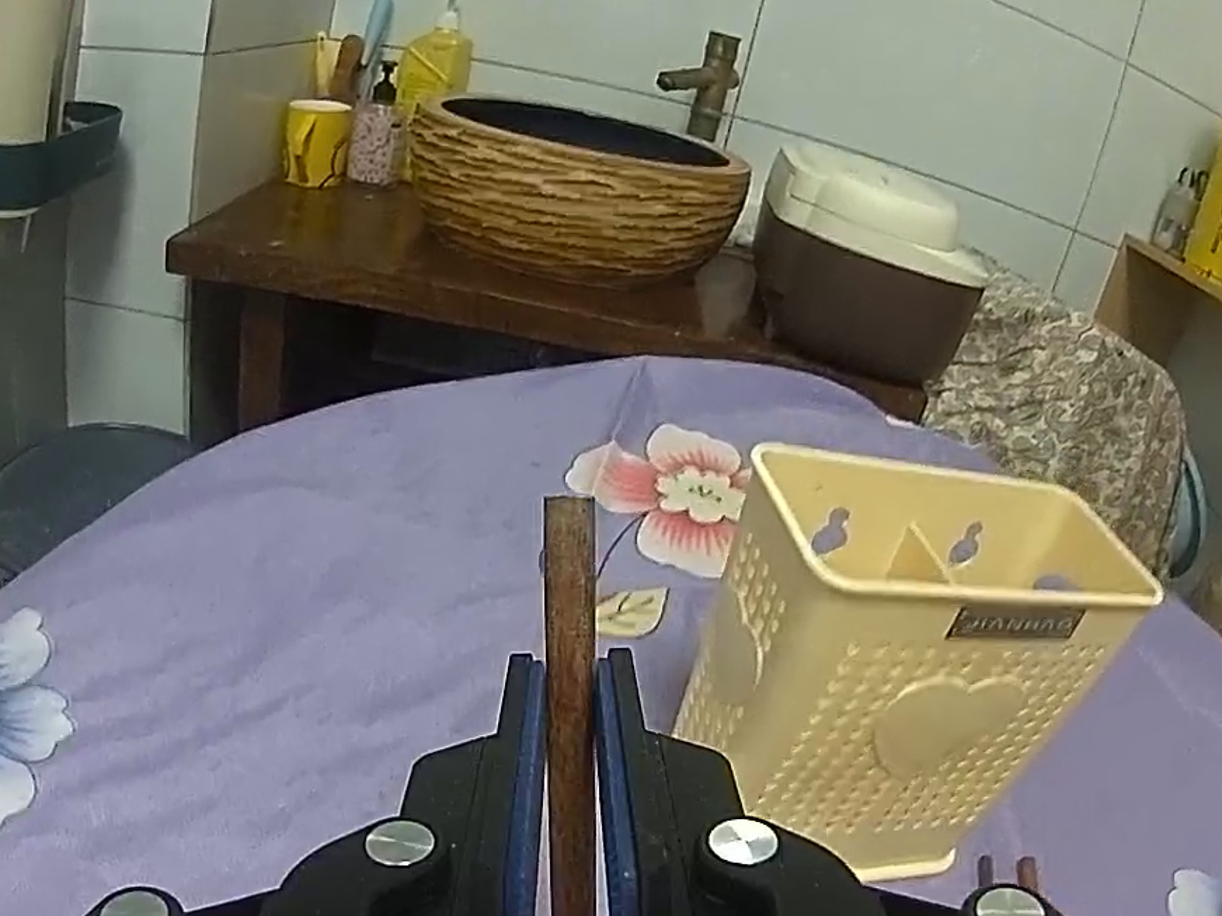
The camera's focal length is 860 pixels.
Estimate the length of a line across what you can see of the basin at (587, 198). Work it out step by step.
Real size ≈ 33.9 cm
Edge pixels: (411, 156), (728, 231)
Apparent size = sqrt((728 - 411)^2 + (231 - 156)^2) = 326 px
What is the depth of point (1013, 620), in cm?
22.7
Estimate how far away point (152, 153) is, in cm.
80.2
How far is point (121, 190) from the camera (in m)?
0.821
